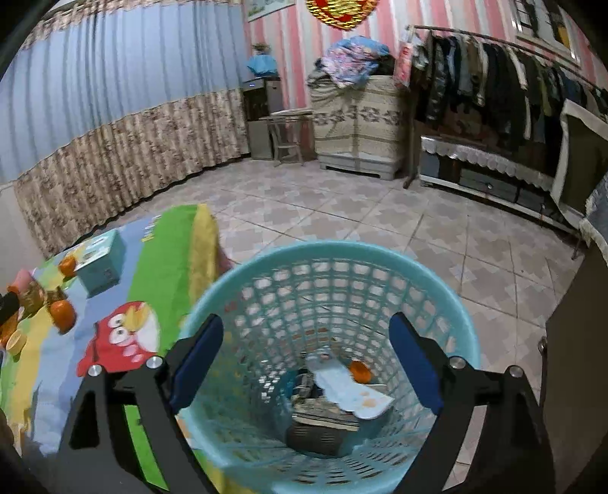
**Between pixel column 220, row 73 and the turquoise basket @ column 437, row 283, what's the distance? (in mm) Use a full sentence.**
distance from pixel column 220, row 73 to the turquoise basket @ column 437, row 283 is roughly 3021 mm

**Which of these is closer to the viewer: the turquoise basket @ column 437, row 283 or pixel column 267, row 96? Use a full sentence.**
Of the turquoise basket @ column 437, row 283 and pixel column 267, row 96, the lower depth value goes to the turquoise basket @ column 437, row 283.

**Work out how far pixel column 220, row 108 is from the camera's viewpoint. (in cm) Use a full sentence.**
Looking through the camera, pixel column 220, row 108 is about 228.0 cm away.

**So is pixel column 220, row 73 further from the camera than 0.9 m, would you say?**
Yes

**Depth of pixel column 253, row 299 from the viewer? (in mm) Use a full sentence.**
The estimated depth of pixel column 253, row 299 from the camera is 249 mm.

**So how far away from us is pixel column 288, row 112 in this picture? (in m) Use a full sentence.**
From the lens, pixel column 288, row 112 is about 2.111 m away.

